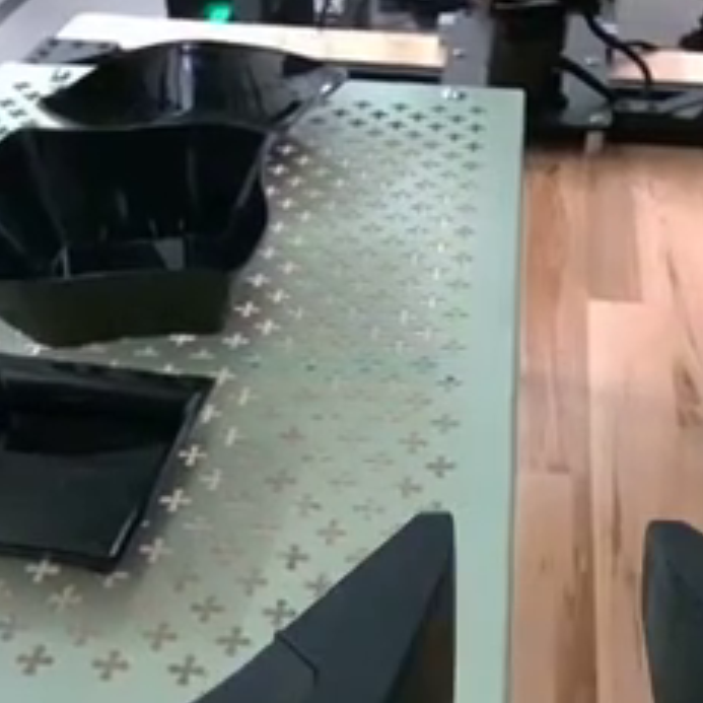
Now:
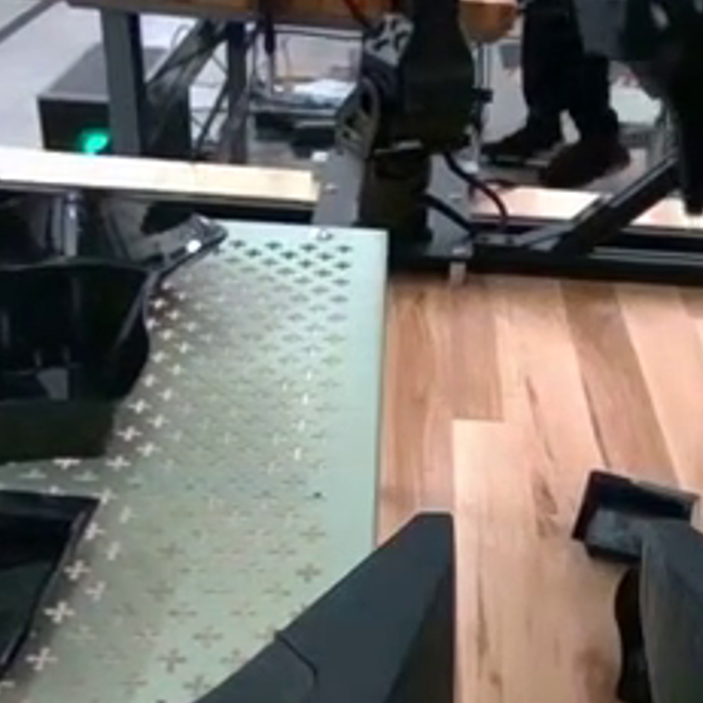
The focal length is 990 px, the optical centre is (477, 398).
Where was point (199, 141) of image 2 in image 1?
[322, 13]
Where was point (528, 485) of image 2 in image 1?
[668, 372]
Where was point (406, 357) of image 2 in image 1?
[538, 233]
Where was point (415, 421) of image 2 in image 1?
[548, 301]
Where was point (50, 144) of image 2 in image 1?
[173, 14]
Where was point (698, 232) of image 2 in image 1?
out of view
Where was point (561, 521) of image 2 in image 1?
out of view
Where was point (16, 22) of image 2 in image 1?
out of view
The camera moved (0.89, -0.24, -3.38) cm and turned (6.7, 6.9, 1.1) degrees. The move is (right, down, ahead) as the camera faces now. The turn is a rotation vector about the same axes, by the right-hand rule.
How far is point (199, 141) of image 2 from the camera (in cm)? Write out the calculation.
Same point in image 1: (322, 13)
Lens distortion: small
With the camera's turn undone = (322, 13) rotated by (-6.7, -6.9, -1.1) degrees = (199, 137)
Parallax in y = 137 - 141 = -4 px, too small to triangulate
Depth by eye: about 252.9 cm
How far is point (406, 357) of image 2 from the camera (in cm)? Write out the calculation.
Same point in image 1: (538, 233)
Lens distortion: small
With the camera's turn undone = (538, 233) rotated by (-6.7, -6.9, -1.1) degrees = (416, 350)
Parallax in x = 416 - 406 = 10 px
Pixels from centre = 416 - 477 = -61 px
Depth = (focal length * move right - pixels from centre * move ahead) / parallax = (990 * 0.89 - (-61) * (-3.38)) / 10 = (881.1 - 206.18) / 10 = 674.92 / 10 = 67.5 cm
